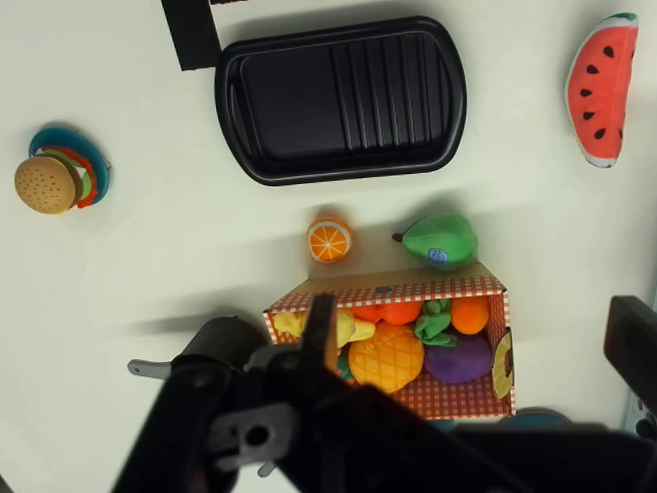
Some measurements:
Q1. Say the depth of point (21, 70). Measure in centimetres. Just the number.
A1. 58.5

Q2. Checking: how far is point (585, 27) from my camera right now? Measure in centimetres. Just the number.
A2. 45.8

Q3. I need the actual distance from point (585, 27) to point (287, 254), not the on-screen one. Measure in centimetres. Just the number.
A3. 41.0

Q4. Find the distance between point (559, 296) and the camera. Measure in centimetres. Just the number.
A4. 59.9

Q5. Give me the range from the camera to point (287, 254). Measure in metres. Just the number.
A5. 0.641

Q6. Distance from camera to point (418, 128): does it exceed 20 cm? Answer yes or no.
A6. yes

